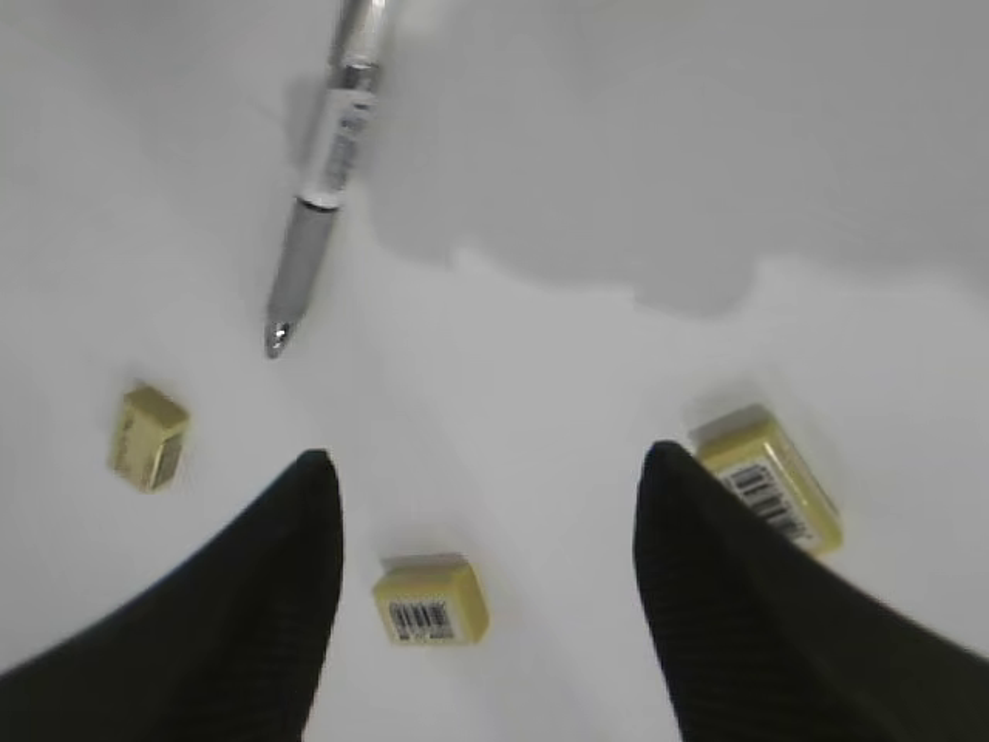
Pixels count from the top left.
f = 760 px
[request] Could you tell me the width of the eraser? Report lengths in cm.
[reply] 3.5 centimeters
[request] Depth reading at the eraser? Report lengths in cm.
[reply] 23.1 centimeters
[request] distance camera the pen
Report lengths in cm.
[reply] 21.4 centimeters
